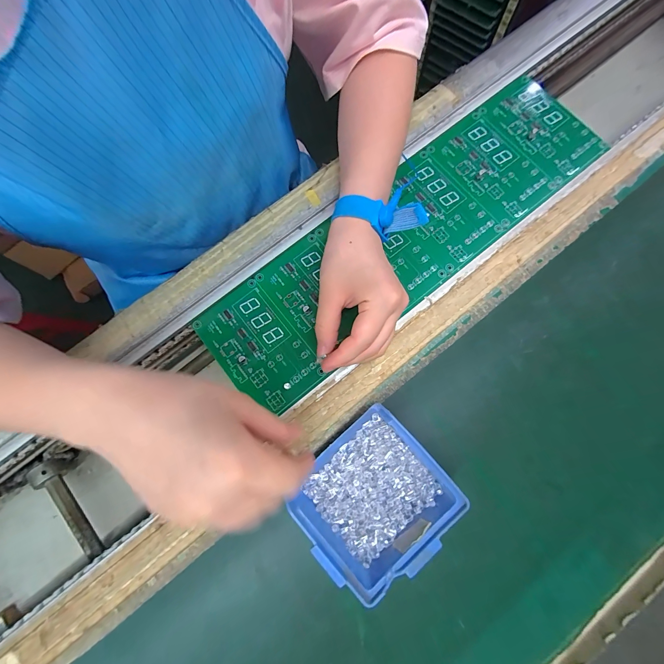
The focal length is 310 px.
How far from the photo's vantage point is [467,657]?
0.784 feet

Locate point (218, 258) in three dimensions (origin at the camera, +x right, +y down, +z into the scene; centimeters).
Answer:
(-11.3, -7.3, 30.5)

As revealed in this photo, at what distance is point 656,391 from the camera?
0.276 metres

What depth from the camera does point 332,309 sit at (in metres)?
0.251

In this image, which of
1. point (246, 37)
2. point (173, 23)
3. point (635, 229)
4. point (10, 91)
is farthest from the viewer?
point (635, 229)

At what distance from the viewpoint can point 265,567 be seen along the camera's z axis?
10.10 inches

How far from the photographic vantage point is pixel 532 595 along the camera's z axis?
0.801ft

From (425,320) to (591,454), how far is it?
0.598 ft

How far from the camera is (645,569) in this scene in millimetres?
248

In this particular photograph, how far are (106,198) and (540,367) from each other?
1.225ft

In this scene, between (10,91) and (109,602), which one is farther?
(109,602)

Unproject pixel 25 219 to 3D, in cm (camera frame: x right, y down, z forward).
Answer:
(-22.3, -8.2, 22.3)

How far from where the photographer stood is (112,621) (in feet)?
0.808

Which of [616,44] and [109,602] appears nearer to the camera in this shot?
[109,602]

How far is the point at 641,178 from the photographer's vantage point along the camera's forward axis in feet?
1.044

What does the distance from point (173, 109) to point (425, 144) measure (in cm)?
25.2

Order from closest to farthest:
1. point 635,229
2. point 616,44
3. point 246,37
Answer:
point 246,37 < point 635,229 < point 616,44

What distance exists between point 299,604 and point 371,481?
0.115 metres

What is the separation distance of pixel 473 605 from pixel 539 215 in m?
0.361

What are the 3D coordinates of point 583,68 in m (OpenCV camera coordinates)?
(0.383, -0.402, 0.466)

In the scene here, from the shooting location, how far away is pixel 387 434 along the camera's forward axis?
25.3cm

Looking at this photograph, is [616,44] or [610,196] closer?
[610,196]

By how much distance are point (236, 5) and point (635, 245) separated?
0.399m
